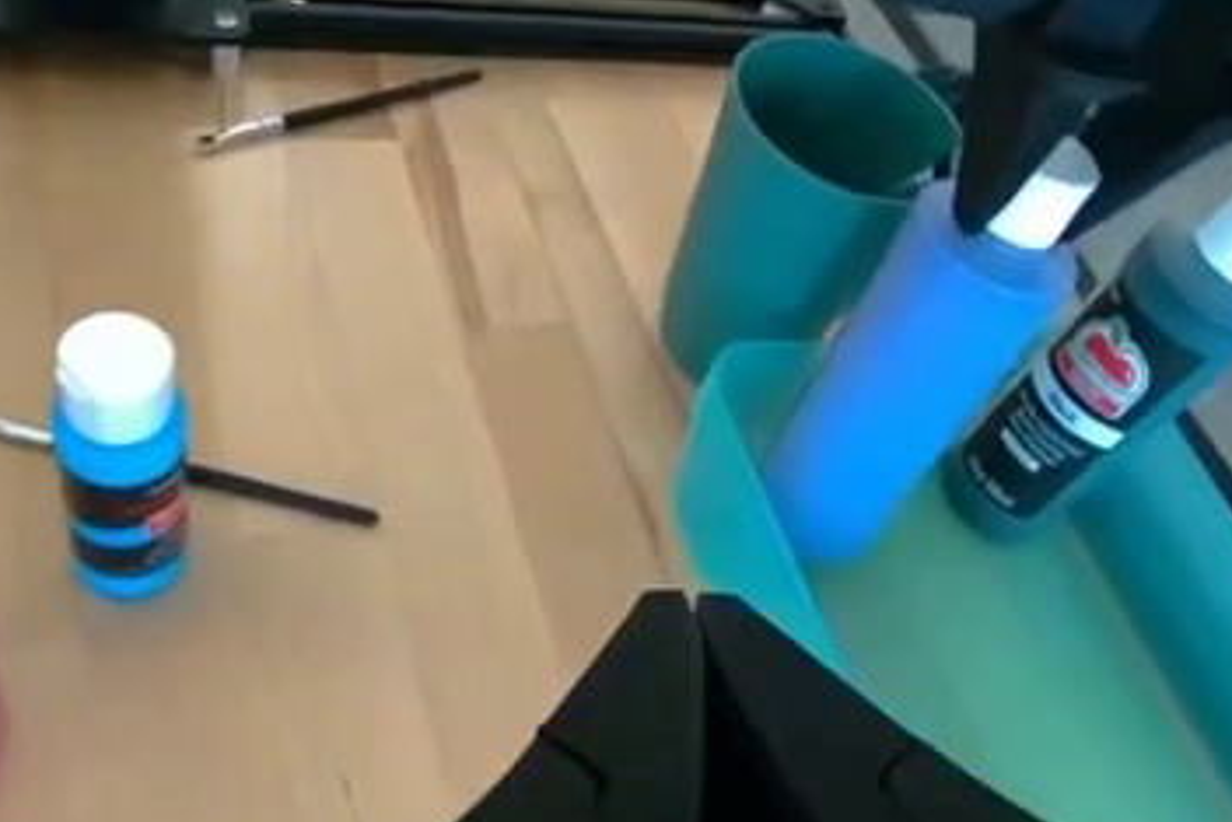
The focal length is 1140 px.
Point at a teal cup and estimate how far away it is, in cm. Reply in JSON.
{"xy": [834, 127], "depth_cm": 41.8}
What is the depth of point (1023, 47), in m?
0.26
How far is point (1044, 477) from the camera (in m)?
0.42
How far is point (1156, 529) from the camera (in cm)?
43.3
